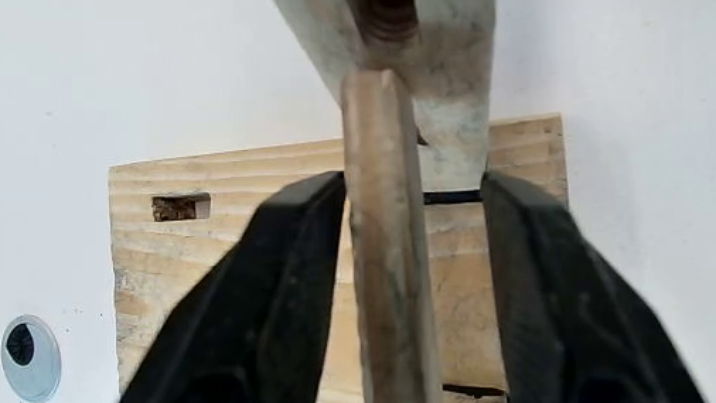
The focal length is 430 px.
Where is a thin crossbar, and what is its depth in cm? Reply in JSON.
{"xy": [385, 153], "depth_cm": 7.7}
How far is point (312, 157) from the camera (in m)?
0.17
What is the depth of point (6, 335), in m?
0.29
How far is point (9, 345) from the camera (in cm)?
29.0
